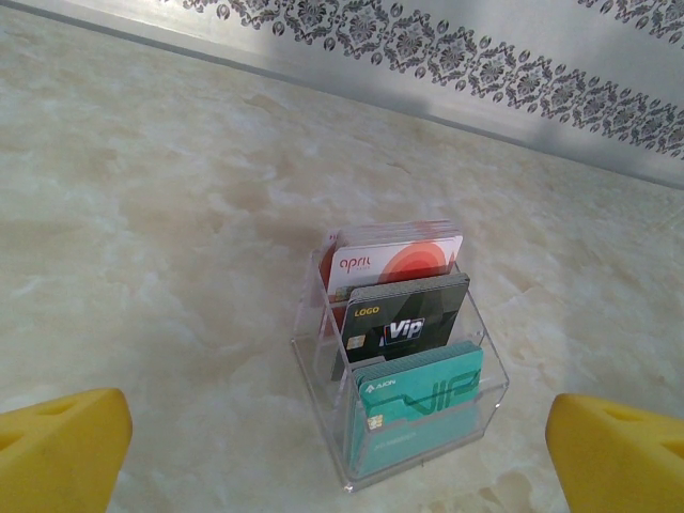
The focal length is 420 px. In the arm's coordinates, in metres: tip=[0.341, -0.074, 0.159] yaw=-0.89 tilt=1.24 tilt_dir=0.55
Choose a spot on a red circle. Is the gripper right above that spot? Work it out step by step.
Red circle: at (421, 261)
Spot straight below the gripper: below the picture
Gap right in the picture ≈ 0.080 m
Gap up in the picture ≈ 0.135 m
Picture right, in the arm's axes = (cos(yaw), sin(yaw)) = (cos(-0.89), sin(-0.89)) = (0.629, -0.777)
Picture up, in the arm's axes = (-sin(yaw), cos(yaw)) = (0.777, 0.629)
Move = gap right × picture right + gap up × picture up = 0.080 × (0.629, -0.777) + 0.135 × (0.777, 0.629) = (0.155, 0.023) m
Target = tip + move = (0.341, -0.074) + (0.155, 0.023) = (0.496, -0.051) m
Distance to move = √(0.155² + 0.023²) = 0.157 m
Lined up (within 0.02 m)? 0.157 ≥ 0.02, so no
